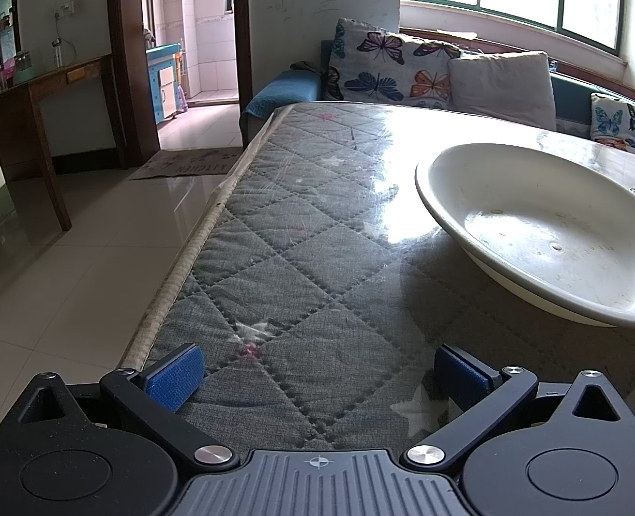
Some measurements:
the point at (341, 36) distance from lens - 142 cm
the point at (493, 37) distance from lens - 196 cm
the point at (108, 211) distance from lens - 159 cm
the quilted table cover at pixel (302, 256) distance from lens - 22 cm
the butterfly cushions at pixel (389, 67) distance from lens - 144 cm
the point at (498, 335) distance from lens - 17 cm
